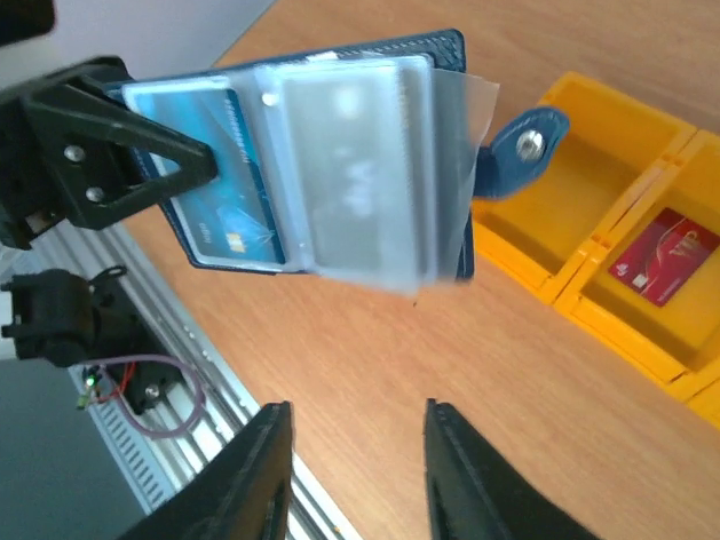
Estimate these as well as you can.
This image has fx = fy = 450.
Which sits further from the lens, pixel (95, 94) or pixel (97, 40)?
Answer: Pixel (97, 40)
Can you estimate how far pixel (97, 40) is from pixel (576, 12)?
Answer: 61.6 cm
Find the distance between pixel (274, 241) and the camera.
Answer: 21.5 cm
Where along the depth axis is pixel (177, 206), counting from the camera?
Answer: 22.3 cm
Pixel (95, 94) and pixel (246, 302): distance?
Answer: 34.3 cm
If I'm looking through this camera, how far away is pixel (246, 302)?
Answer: 52.7 cm
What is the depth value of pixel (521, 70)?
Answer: 51.1 cm
